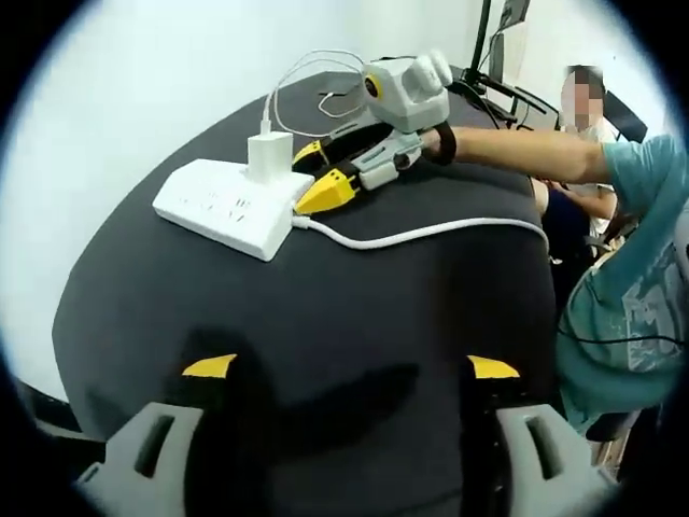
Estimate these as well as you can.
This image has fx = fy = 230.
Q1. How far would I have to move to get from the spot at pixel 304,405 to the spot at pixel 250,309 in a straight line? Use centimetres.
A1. 8.8

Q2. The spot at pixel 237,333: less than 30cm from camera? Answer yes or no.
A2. Yes.

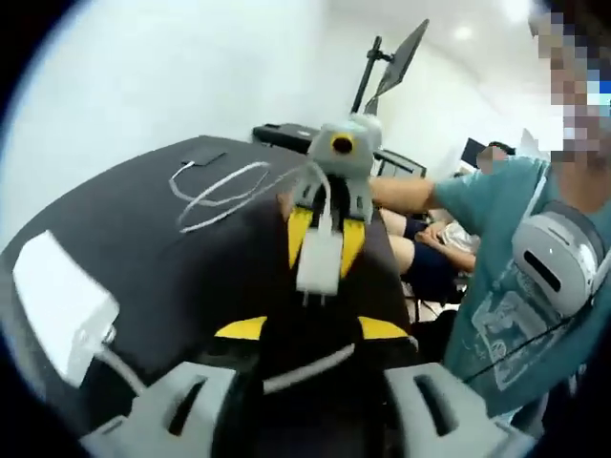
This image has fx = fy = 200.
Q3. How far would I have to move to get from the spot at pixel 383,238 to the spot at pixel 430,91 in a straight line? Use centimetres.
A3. 246.6

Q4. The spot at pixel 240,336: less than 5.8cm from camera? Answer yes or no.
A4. No.

